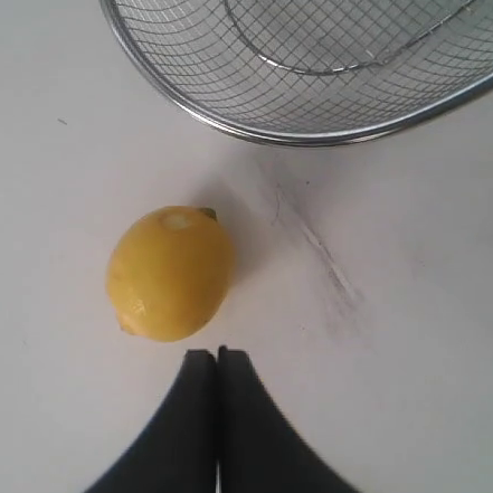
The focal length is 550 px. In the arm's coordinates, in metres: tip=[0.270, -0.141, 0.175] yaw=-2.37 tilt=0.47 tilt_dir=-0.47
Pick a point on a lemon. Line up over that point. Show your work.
Lemon: at (170, 274)
Where the gripper would land: (262, 332)
Gap right in the image ≈ -0.036 m
Gap up in the image ≈ 0.028 m
Image right, in the arm's axes = (cos(yaw), sin(yaw)) = (cos(-2.37), sin(-2.37)) = (-0.717, -0.697)
Image up, in the arm's axes = (-sin(yaw), cos(yaw)) = (0.697, -0.717)
Move = gap right × image right + gap up × image up = -0.036 × (-0.717, -0.697) + 0.028 × (0.697, -0.717) = (0.045, 0.005) m
Target = tip + move = (0.270, -0.141) + (0.045, 0.005) = (0.315, -0.136) m
Length of the move = √(0.045² + 0.005²) = 0.045 m
Lined up to begin with (within 0.02 m)? 0.045 ≥ 0.02, so no
